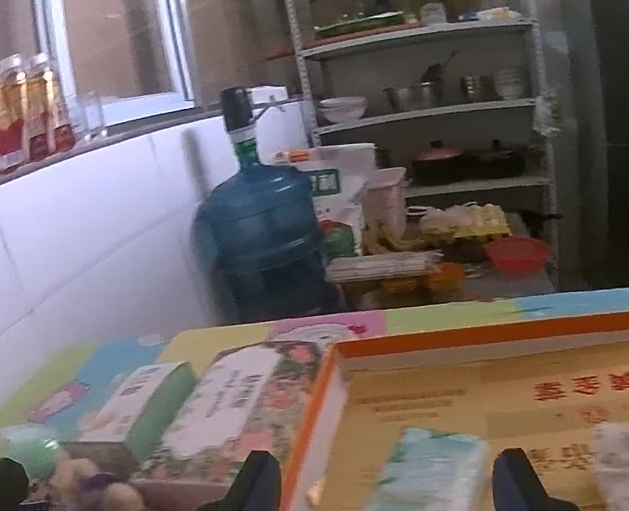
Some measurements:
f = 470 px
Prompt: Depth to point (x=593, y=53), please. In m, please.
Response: It's 1.471 m away.

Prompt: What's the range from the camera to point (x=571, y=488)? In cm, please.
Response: The depth is 19.8 cm.

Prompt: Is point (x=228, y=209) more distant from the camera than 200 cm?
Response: no

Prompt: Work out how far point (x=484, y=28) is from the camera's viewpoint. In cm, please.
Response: 172.9 cm from the camera.

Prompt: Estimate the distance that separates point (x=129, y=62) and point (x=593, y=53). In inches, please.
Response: 62.4 in or so.

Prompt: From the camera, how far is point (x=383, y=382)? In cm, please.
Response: Around 34.2 cm.

